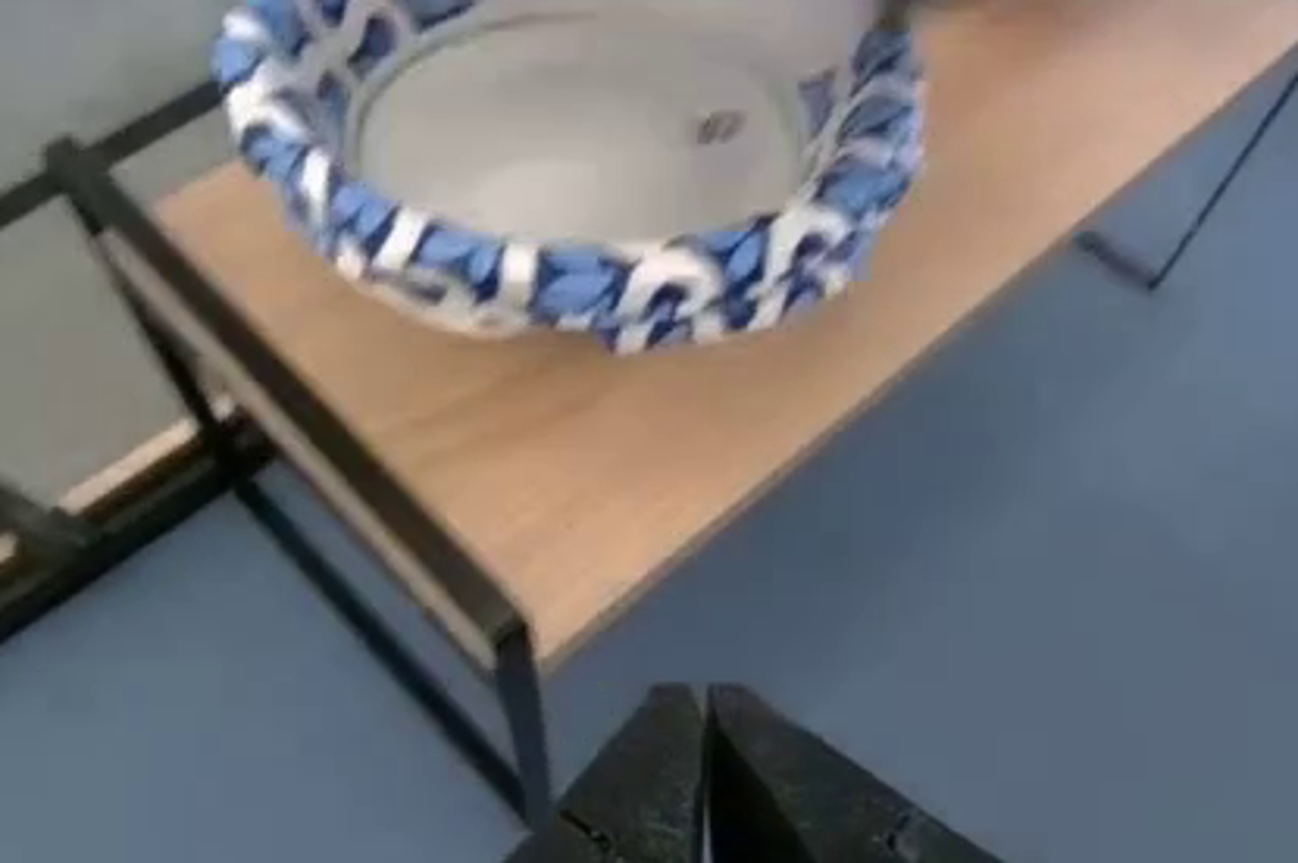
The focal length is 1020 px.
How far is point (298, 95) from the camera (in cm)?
25.8
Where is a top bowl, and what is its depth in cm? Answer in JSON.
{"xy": [552, 164], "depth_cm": 29.4}
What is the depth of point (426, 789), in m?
0.39
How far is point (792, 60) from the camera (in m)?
0.30
